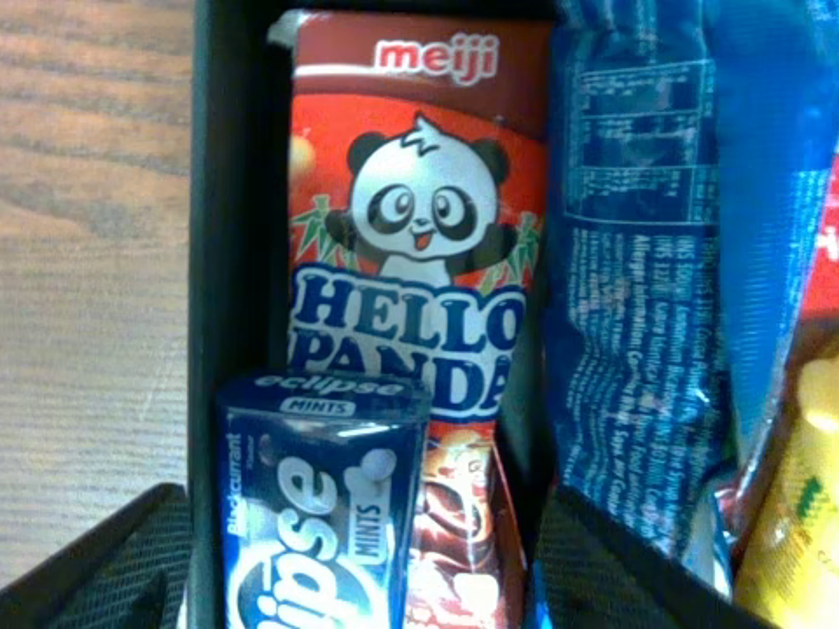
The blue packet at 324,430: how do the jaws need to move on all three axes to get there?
Left 0.2 inches, up 0.4 inches, forward 0.4 inches
